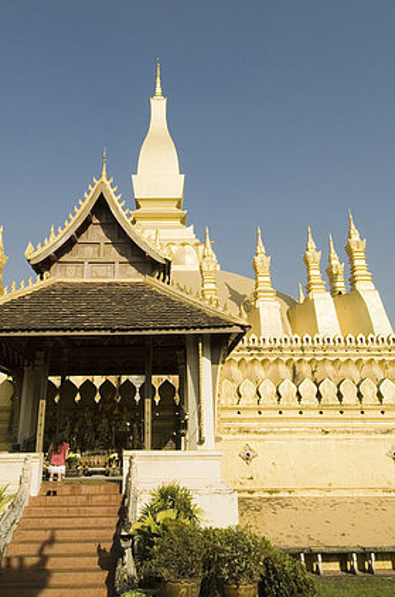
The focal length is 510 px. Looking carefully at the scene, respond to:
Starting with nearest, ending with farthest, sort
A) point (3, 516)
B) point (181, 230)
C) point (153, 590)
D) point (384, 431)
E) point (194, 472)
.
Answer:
point (153, 590) < point (3, 516) < point (194, 472) < point (384, 431) < point (181, 230)

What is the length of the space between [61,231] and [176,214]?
21.4 meters

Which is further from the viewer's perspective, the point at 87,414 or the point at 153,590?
the point at 87,414

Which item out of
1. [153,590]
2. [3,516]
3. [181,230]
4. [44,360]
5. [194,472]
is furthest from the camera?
[181,230]

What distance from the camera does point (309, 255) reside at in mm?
25480

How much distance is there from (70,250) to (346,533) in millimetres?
9879

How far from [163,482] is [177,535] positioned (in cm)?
340

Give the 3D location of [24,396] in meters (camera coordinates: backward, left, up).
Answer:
(-14.97, 5.05, -2.84)

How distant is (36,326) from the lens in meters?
11.2

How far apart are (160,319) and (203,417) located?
2.38 metres

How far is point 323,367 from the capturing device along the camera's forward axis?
19265 mm

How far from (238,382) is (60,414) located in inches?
273

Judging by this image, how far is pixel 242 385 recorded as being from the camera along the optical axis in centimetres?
1611

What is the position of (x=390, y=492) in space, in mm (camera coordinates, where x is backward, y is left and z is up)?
(-14819, -5286, -5320)

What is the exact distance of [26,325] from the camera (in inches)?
443

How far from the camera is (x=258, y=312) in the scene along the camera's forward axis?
78.4 feet

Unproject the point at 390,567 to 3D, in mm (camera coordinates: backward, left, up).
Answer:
(-11589, -4094, -5724)

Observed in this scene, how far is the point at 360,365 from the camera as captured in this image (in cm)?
1937

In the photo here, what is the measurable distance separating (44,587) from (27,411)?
7.33 meters

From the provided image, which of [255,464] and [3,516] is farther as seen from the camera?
[255,464]

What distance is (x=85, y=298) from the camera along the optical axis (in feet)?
42.8

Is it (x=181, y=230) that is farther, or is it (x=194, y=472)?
(x=181, y=230)

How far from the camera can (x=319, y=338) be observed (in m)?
19.6
